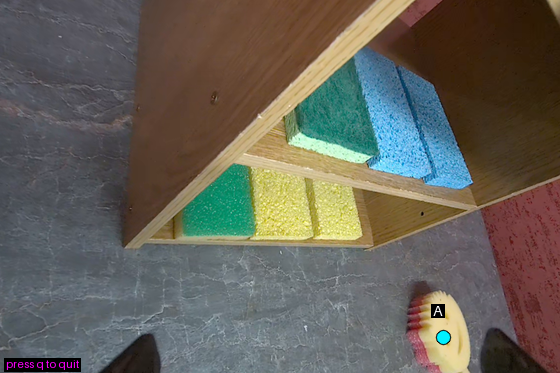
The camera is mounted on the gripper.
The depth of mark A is 18.3 inches.
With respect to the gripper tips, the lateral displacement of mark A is 6.9 inches right.
